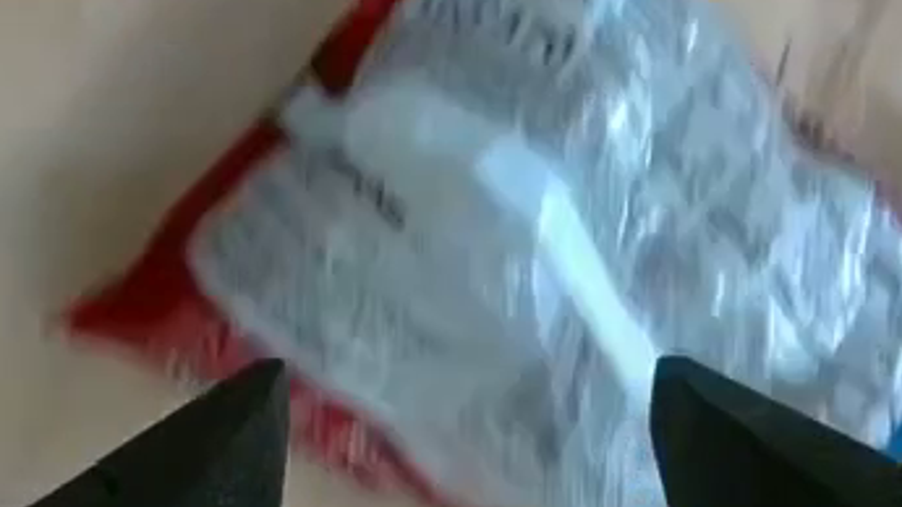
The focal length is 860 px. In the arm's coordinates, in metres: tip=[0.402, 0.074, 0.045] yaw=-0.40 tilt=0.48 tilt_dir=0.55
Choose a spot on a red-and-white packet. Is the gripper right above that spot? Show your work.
Red-and-white packet: at (571, 291)
Spot straight below the gripper: (475, 398)
Offset right in the picture ≈ 0.015 m
Offset up in the picture ≈ 0.014 m
Picture right, in the arm's axes = (cos(yaw), sin(yaw)) = (cos(-0.40), sin(-0.40)) = (0.921, -0.389)
Picture up, in the arm's axes = (-sin(yaw), cos(yaw)) = (0.389, 0.921)
Move = offset right * picture right + offset up * picture up = 0.015 * (0.921, -0.389) + 0.014 * (0.389, 0.921) = (0.019, 0.007) m
Goal = tip + move = (0.402, 0.074) + (0.019, 0.007) = (0.421, 0.081) m
Length of the move = sqrt(0.019^2 + 0.007^2) = 0.02025 m
Lined up (within 0.02 m)? 0.02025 >= 0.02, so no
